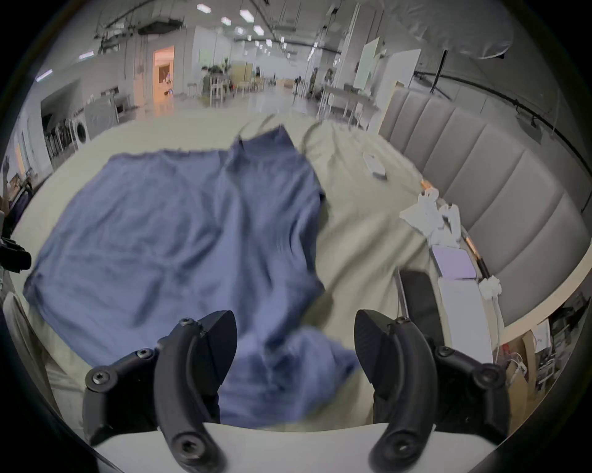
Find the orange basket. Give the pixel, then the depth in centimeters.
I don't see any orange basket in this image.
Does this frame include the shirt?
Yes.
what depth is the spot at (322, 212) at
About 29.9cm.
